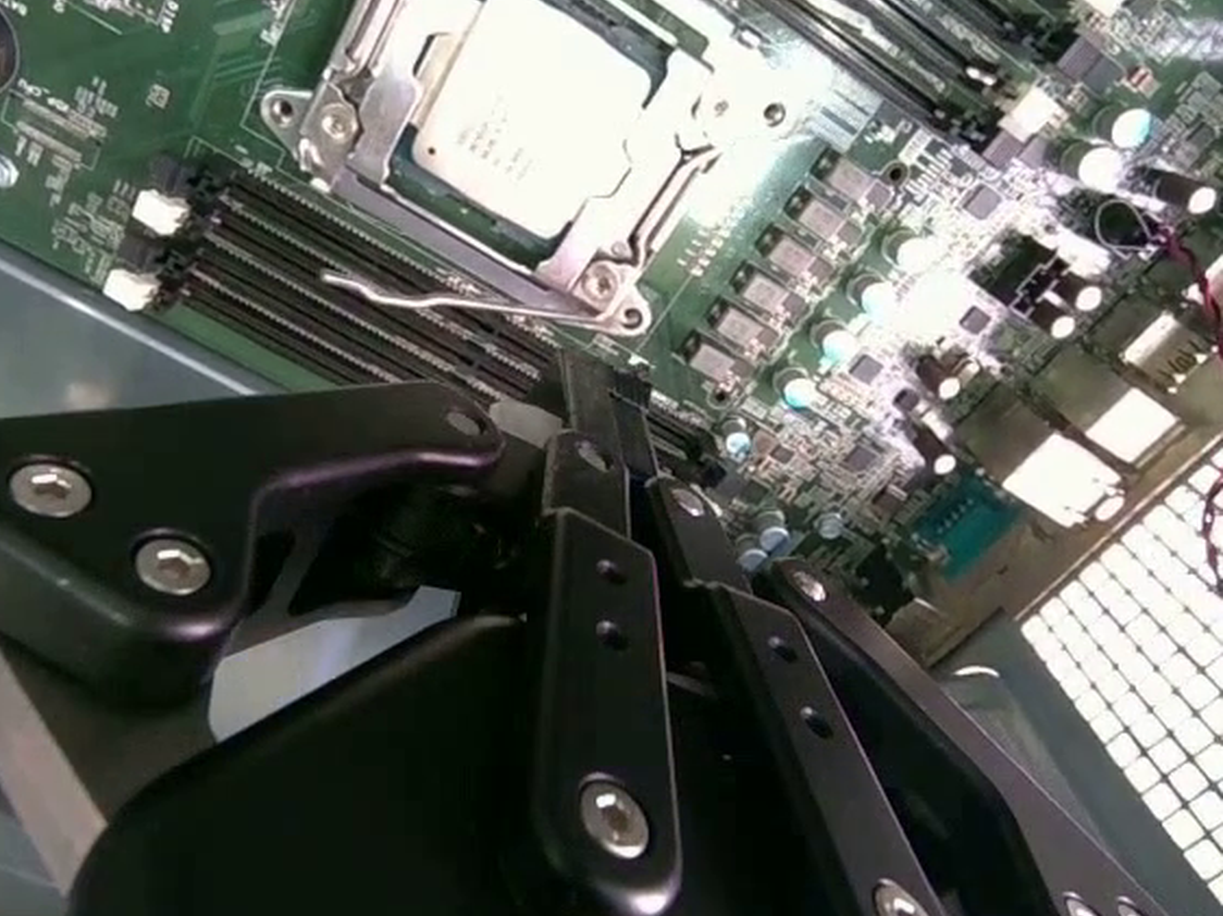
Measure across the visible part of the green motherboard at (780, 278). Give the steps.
Real size ≈ 26.4 cm
Edges: (77, 278), (1200, 278)
Apparent size = 1200 - 77 = 1123 px
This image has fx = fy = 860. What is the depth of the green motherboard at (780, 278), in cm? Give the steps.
Distance from the camera = focal length · real size / apparent size = 860 · 26.4 / 1123 = 20.2 cm
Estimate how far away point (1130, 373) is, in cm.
20.1
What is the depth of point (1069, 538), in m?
0.208
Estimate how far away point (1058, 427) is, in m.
0.203
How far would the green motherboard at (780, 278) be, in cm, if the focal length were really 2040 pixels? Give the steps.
Distance from the camera = focal length · real size / apparent size = 2040 · 26.4 / 1123 = 48.0 cm
